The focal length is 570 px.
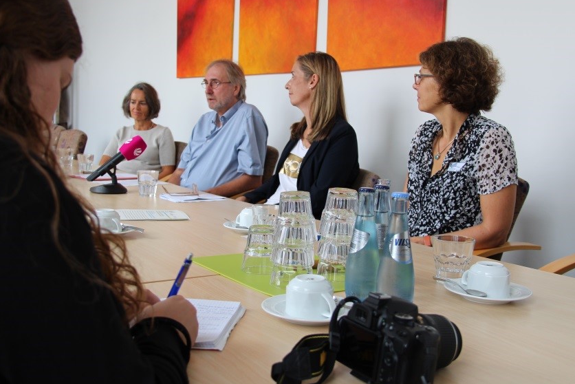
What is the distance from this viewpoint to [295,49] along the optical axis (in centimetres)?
367

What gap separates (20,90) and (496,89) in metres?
2.05

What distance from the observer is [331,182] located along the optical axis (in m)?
2.76

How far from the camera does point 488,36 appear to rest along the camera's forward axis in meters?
2.67

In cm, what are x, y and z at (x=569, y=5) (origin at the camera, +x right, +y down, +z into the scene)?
(117, -77, 238)

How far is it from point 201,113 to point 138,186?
197 centimetres

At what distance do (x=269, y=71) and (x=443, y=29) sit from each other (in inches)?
55.9

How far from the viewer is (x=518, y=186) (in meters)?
2.22

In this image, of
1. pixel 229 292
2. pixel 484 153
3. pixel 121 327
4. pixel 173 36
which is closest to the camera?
pixel 121 327

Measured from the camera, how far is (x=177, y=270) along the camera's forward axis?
4.38ft

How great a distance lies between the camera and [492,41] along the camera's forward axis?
2.66 metres

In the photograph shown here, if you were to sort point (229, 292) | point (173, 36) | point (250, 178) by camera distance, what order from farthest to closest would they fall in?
point (173, 36), point (250, 178), point (229, 292)

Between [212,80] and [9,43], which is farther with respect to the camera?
[212,80]

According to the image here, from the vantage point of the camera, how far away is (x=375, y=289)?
1.10 meters

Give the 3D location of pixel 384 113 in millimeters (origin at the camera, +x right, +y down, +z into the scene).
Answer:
(538, -435, 3188)

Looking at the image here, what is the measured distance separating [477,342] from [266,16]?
10.9ft

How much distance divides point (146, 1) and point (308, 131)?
3069 mm

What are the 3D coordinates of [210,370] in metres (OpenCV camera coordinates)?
(-0.11, 0.26, 0.82)

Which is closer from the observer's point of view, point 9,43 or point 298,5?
point 9,43

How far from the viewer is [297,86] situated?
3.07 metres

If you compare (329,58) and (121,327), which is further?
(329,58)

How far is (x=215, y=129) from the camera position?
3.76 m

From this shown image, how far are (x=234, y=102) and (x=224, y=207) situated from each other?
1524 mm
